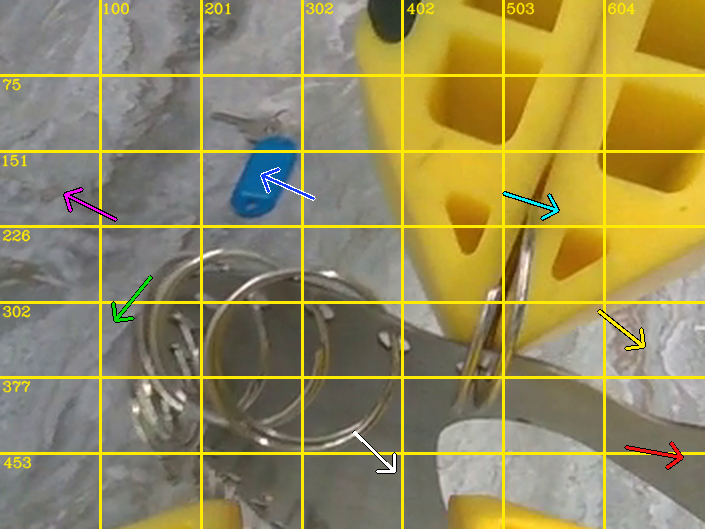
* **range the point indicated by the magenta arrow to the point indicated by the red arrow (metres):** 0.348
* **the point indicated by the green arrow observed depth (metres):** 0.332
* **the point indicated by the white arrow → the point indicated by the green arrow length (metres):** 0.255
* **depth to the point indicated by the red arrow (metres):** 0.095
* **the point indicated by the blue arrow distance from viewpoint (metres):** 0.366
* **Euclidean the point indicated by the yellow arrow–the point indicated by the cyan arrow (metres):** 0.219
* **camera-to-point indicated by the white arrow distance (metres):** 0.101
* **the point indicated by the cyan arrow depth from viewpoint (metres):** 0.086
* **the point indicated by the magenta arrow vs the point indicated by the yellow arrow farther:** point indicated by the magenta arrow
